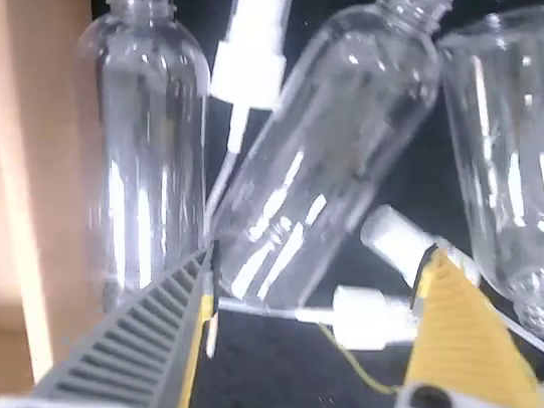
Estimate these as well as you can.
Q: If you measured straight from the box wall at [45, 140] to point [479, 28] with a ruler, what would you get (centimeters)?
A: approx 14.3 cm
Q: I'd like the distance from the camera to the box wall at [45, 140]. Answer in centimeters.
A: 13.7 cm or so.
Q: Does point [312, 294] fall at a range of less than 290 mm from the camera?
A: Yes.
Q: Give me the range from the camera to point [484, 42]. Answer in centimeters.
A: 14.8 cm.
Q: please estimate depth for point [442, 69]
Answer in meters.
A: Estimated at 0.160 m.
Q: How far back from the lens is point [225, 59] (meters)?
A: Approximately 0.149 m.
